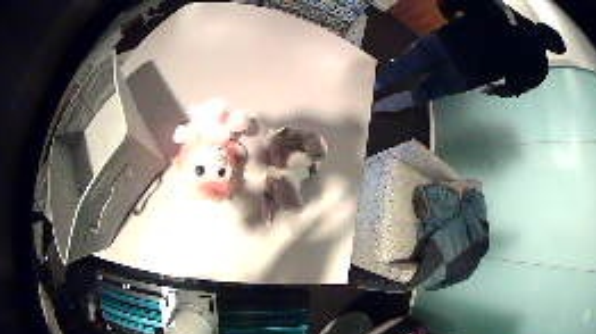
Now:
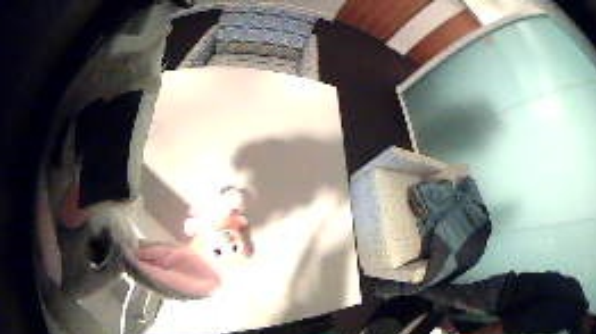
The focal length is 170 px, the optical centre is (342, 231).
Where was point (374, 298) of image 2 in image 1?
[355, 288]
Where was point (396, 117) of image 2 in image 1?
[423, 120]
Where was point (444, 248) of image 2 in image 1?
[437, 256]
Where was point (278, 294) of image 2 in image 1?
[257, 250]
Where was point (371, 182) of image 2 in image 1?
[384, 170]
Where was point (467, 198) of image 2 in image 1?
[471, 213]
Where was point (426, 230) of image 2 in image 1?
[424, 234]
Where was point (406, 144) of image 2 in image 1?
[423, 148]
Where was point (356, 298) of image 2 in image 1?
[342, 277]
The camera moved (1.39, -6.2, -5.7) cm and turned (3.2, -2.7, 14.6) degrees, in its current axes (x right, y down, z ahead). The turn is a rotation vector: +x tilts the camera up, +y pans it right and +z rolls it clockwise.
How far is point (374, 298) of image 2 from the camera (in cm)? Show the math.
Match in image 1: (355, 288)
Lens distortion: small
Without the rotation = (355, 288) rotated by (-3.2, 2.7, -14.6) degrees = (379, 293)
Parallax in x = 379 - 374 = 5 px, too small to triangulate
Depth ~ 149.9 cm
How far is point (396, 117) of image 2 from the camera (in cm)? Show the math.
Match in image 1: (423, 120)
Lens distortion: too large to triangulate
Depth ~ 215.3 cm
